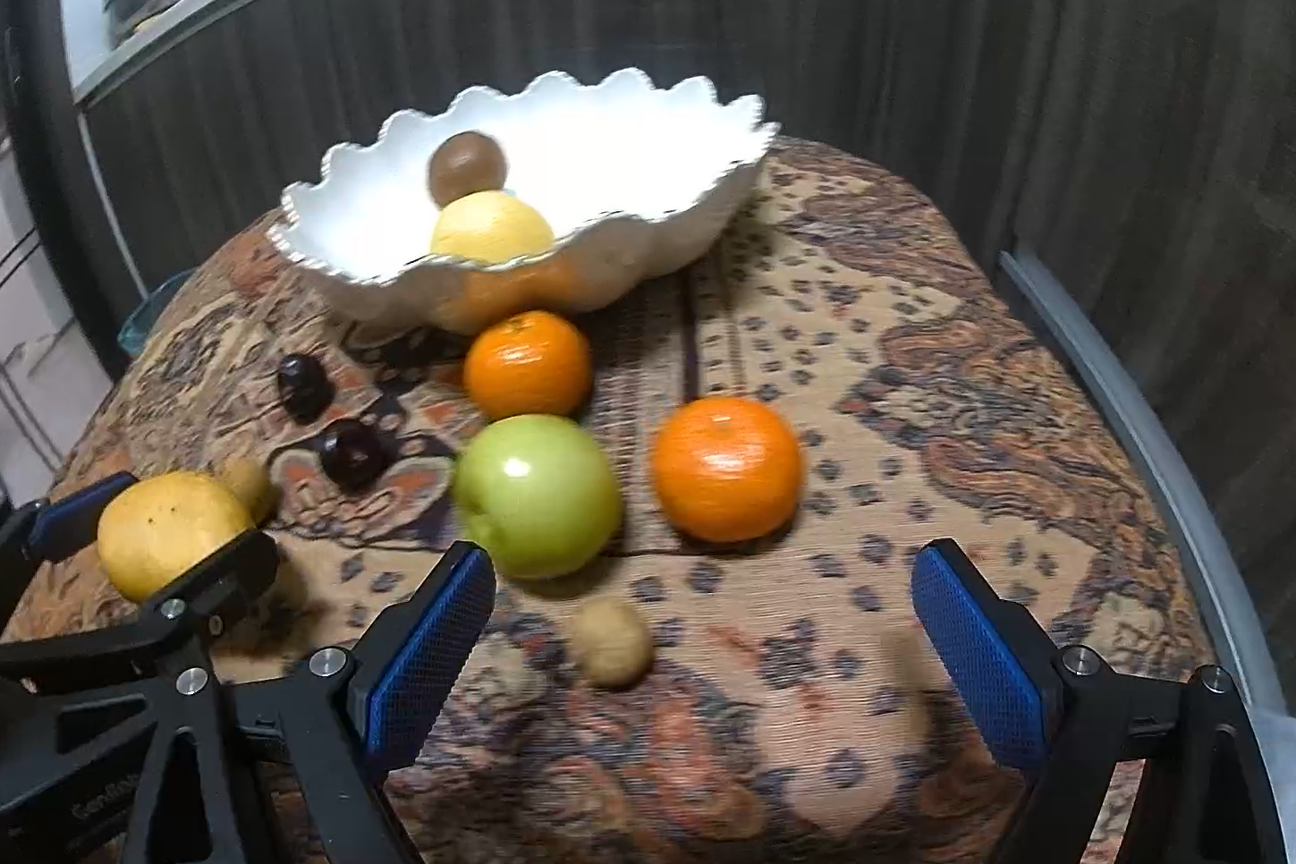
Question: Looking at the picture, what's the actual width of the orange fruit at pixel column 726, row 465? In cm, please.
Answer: 4.3 cm.

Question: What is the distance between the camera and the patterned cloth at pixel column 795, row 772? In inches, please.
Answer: 4.4 in.

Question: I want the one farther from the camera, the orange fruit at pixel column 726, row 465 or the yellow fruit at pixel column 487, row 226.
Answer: The yellow fruit.

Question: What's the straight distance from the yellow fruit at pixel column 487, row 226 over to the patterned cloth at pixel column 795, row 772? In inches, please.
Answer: 8.9 in.

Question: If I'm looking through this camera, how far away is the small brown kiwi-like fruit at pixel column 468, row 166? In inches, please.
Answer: 11.4 in.

